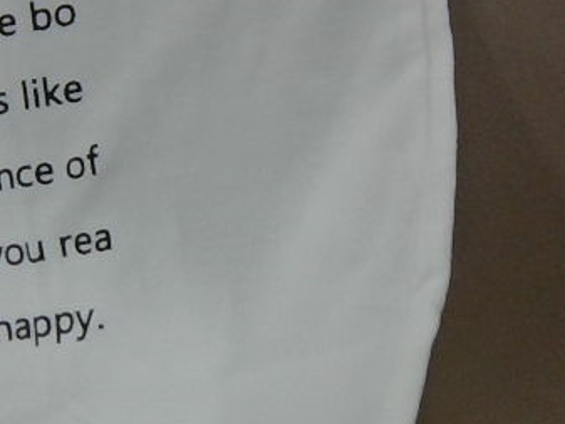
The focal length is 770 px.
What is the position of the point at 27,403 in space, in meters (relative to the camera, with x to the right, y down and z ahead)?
(-0.076, 0.057, 0.234)

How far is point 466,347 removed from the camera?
0.214 metres

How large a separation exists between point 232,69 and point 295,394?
0.093 meters

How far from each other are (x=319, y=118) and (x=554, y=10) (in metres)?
0.069

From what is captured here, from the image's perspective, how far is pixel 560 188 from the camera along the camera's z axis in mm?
208

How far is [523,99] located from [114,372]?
0.459 feet

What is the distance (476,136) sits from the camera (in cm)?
21.1

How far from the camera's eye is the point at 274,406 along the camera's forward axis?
0.218 metres

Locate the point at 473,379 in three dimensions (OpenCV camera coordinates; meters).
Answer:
(0.053, 0.046, 0.214)

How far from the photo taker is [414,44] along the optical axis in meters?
0.211

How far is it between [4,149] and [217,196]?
0.067 meters

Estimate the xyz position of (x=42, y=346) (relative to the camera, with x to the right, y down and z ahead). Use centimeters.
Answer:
(-7.1, 4.0, 23.2)

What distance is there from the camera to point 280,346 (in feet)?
0.719

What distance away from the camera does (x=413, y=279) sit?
21.1 cm

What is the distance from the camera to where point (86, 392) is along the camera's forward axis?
0.756 feet

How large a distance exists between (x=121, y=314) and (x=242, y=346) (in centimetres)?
3.7

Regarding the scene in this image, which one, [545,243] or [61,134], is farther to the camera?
[61,134]

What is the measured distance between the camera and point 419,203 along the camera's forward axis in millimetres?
211

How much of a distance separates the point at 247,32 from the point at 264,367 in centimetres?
9.5
